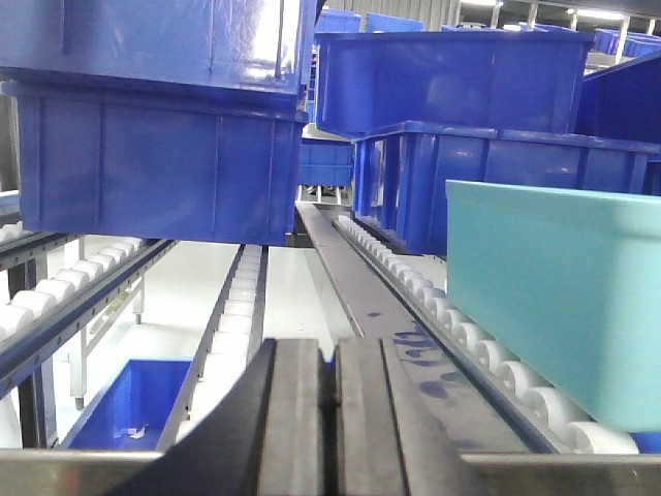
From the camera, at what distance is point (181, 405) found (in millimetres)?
276

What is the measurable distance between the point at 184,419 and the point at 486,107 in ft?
2.403

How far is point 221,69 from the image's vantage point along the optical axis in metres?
0.551

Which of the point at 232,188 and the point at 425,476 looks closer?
the point at 425,476

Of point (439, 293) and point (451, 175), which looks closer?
point (439, 293)

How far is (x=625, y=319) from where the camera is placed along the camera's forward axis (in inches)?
9.56

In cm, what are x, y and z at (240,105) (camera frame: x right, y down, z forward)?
(-9.2, -14.1, 60.2)

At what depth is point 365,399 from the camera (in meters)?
0.087

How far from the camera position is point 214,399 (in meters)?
0.285

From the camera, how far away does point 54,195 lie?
60.3 centimetres

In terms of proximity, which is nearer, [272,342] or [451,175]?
[272,342]

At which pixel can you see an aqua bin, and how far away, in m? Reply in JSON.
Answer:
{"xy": [558, 300], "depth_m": 0.286}

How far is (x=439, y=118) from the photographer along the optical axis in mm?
878

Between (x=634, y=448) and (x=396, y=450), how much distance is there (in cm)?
23.3

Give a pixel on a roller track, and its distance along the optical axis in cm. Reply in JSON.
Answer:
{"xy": [413, 289], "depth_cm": 48.1}

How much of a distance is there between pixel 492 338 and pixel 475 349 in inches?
0.56

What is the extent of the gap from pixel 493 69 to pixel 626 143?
0.253m

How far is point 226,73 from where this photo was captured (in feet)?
1.812

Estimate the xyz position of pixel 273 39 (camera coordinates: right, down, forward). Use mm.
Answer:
(-48, -200, 552)
